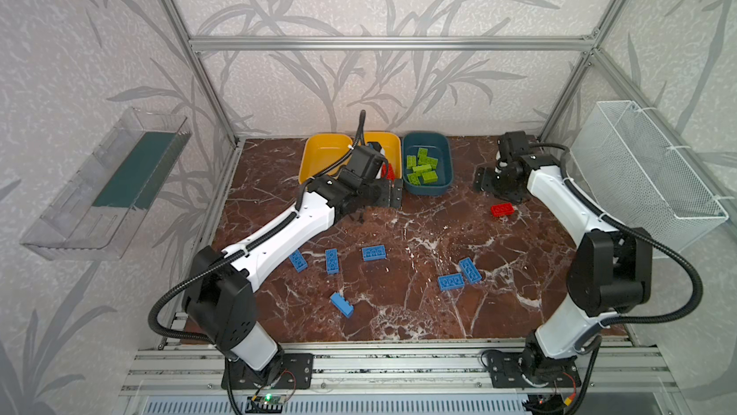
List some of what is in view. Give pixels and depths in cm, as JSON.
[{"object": "teal bin", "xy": [436, 189], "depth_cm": 107.7}]
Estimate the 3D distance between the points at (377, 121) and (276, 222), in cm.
77.1
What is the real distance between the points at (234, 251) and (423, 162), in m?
0.77
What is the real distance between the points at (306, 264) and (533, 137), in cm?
94.9
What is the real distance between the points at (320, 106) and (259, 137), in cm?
28.4
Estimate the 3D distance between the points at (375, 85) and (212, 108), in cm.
56.4
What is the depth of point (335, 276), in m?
0.90
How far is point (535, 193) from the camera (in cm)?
63.3
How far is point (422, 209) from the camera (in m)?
1.03
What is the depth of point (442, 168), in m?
1.12
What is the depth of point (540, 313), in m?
0.83
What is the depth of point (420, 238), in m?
0.97
